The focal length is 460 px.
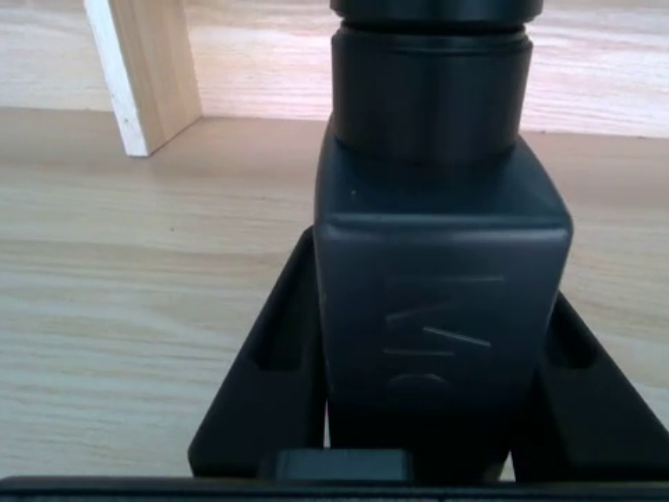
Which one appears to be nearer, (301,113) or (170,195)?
(170,195)

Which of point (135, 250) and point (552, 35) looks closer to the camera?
point (135, 250)

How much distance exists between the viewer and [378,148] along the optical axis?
2.72 inches

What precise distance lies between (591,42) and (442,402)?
36.3 cm

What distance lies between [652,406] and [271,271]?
176 mm

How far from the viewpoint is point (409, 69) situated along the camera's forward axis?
0.061m

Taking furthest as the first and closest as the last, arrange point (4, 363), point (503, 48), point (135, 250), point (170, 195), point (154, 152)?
point (154, 152) → point (170, 195) → point (135, 250) → point (4, 363) → point (503, 48)

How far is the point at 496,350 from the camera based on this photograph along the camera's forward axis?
69 mm

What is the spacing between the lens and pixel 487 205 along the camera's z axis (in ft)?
0.197

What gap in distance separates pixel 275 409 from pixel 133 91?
1.117ft

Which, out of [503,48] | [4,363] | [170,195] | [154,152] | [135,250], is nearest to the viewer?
[503,48]

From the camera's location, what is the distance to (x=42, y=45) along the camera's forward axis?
443 mm

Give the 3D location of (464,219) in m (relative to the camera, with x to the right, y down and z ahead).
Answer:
(0.017, -0.004, 0.058)

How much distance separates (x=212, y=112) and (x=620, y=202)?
13.74 inches

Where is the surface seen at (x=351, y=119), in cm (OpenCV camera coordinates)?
(0.3, -2.0, 7.0)

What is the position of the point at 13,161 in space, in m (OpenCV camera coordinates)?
(-0.247, -0.069, 0.372)

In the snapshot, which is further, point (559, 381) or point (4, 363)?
point (4, 363)

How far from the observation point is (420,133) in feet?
0.214

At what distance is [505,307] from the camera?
64 mm

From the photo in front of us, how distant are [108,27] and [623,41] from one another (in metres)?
0.373

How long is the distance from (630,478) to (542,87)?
365 millimetres

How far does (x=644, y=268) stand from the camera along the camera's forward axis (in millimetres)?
226

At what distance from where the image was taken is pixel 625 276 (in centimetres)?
22.0
